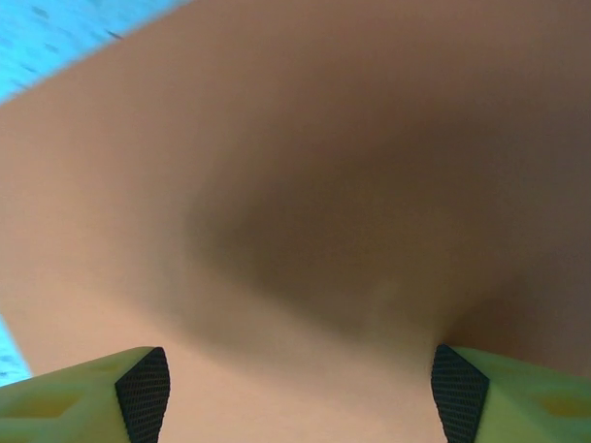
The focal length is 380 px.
Input: What's the range from the camera to the spot at pixel x=282, y=293? I need it in m.
Output: 0.100 m.
Input: Let me know the depth of the spot at pixel x=393, y=82. I need it in m.
Output: 0.082 m from the camera.
Input: How far from the spot at pixel x=393, y=82 is the spot at pixel x=440, y=333? I need it in m.
Output: Best guess: 0.061 m.
Input: Which is farther away in this picture, the spot at pixel x=48, y=237 or the spot at pixel x=474, y=200?
Output: The spot at pixel x=48, y=237 is further.
